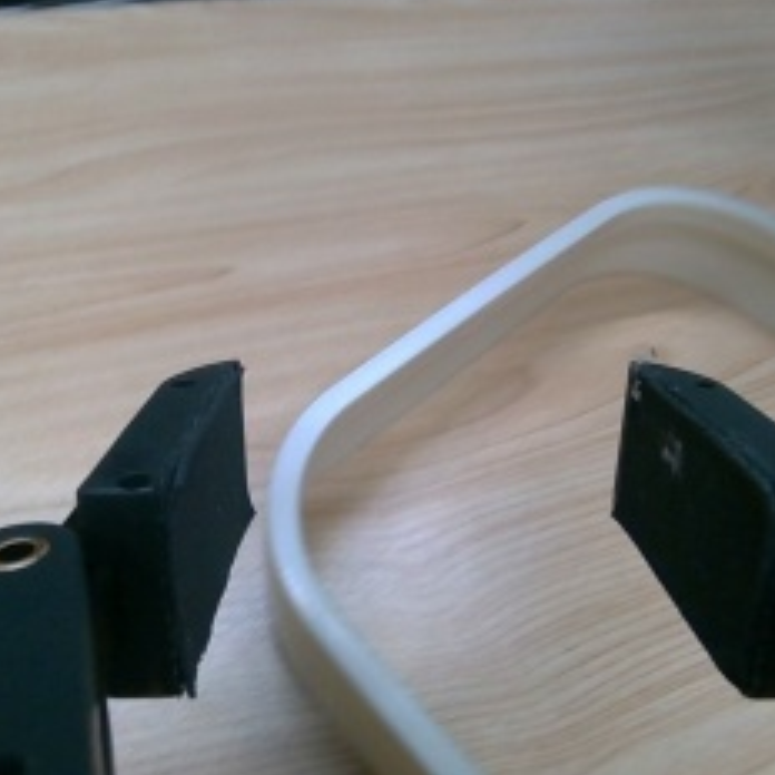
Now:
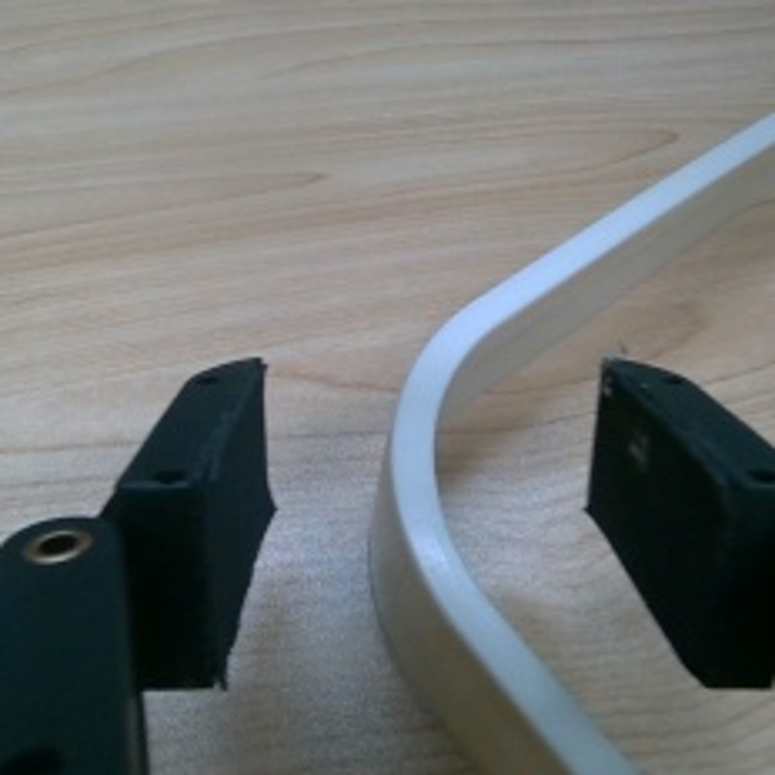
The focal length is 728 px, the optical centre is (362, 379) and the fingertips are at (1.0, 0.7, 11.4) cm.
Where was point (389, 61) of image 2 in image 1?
[287, 164]
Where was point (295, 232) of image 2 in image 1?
[207, 319]
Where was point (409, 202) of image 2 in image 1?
[301, 289]
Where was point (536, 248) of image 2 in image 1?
[404, 325]
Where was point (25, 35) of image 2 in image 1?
out of view
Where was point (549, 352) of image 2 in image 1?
[414, 410]
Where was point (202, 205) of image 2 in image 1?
[129, 298]
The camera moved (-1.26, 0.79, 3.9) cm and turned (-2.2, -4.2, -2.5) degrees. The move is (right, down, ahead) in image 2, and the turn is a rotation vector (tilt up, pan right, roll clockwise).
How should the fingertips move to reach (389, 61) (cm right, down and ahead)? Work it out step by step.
Match in image 1: (287, 164)
Lens distortion: small
Without the rotation = (287, 164) rotated by (2.2, 4.2, 2.5) degrees = (350, 132)
Shift in y = 132 - 61 = 71 px
Pixels from centre = 132 - 379 = -247 px
Depth = (focal length * move down - pixels from centre * move ahead) / shift = (728 * 0.79 - (-247) * 3.9) / 71 = (575.12 - (-963.3)) / 71 = 1538.42 / 71 = 21.7 cm
Right of the camera = (x - centre x) * depth / focal length = (389 - 362) * 21.7 / 728 = 0.8 cm
Down from the camera = (y - centre y) * depth / focal length = (61 - 379) * 21.7 / 728 = -9.5 cm
From the fingertips = (right, down, depth) - fingertips = (0.8, -9.5, 21.7) - (1.0, 0.7, 11.4) = (-0.2, -10.2, 10.3) cm
Is that point where the fingertips would close? no
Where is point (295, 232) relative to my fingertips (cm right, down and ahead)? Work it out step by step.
Match in image 1: (207, 319)
Lens distortion: small
Without the rotation = (207, 319) rotated by (2.2, 4.2, 2.5) degrees = (265, 286)
Shift in y = 286 - 232 = 54 px
Pixels from centre = 286 - 379 = -93 px
Depth = (focal length * move down - pixels from centre * move ahead) / shift = (728 * 0.79 - (-93) * 3.9) / 54 = (575.12 - (-362.7)) / 54 = 937.82 / 54 = 17.4 cm
Right of the camera = (x - centre x) * depth / focal length = (295 - 362) * 17.4 / 728 = -1.6 cm
Down from the camera = (y - centre y) * depth / focal length = (232 - 379) * 17.4 / 728 = -3.5 cm
From the fingertips = (right, down, depth) - fingertips = (-1.6, -3.5, 17.4) - (1.0, 0.7, 11.4) = (-2.6, -4.2, 6.0) cm
Is that point where the fingertips would close? no
